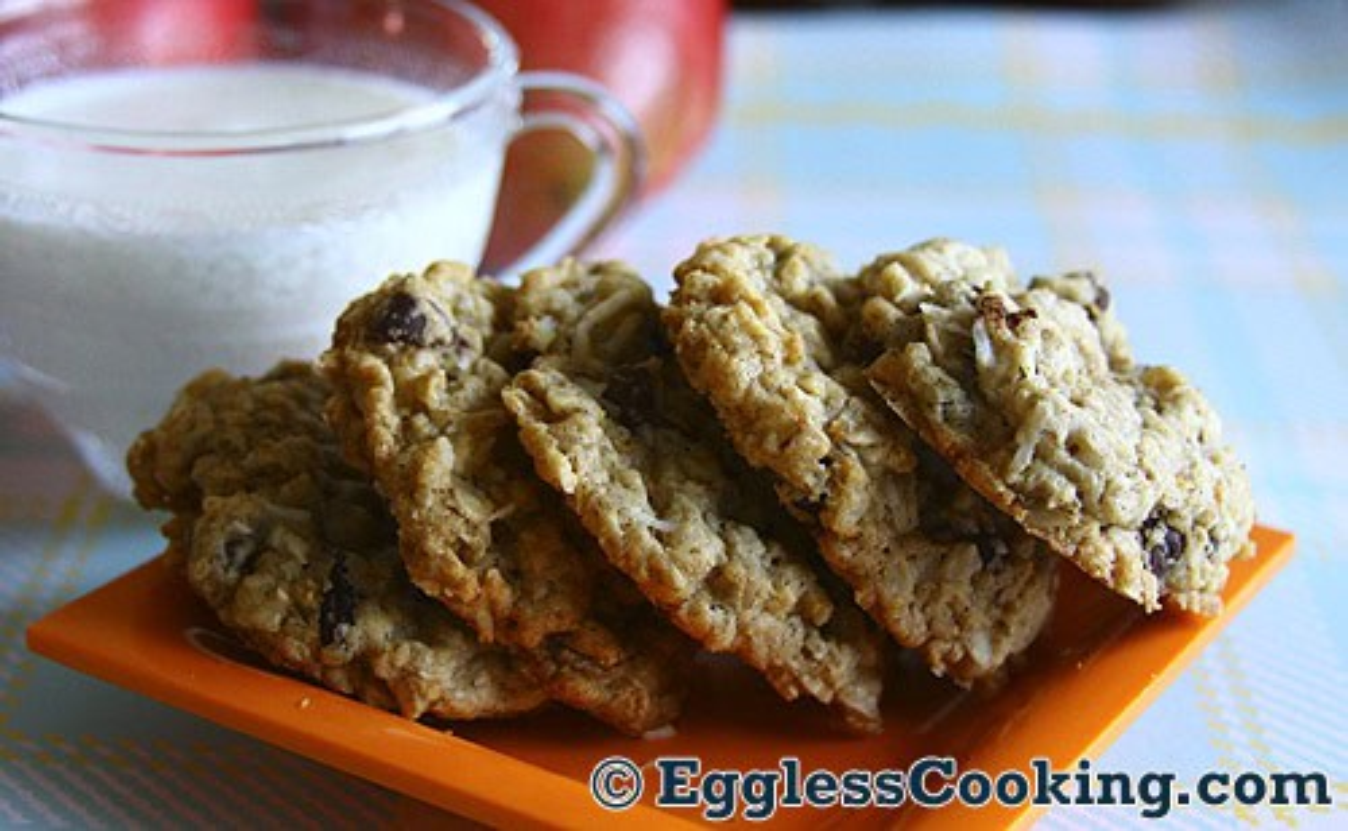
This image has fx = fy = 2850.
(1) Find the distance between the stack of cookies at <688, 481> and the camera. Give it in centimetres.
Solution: 33.4 cm
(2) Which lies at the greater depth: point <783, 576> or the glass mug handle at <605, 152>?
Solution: the glass mug handle at <605, 152>
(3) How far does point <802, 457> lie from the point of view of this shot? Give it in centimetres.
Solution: 32.6 cm
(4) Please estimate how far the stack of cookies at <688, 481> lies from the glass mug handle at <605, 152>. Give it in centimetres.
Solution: 15.9 cm
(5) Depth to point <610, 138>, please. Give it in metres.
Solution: 0.481 m
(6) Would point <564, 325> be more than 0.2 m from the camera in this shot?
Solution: yes
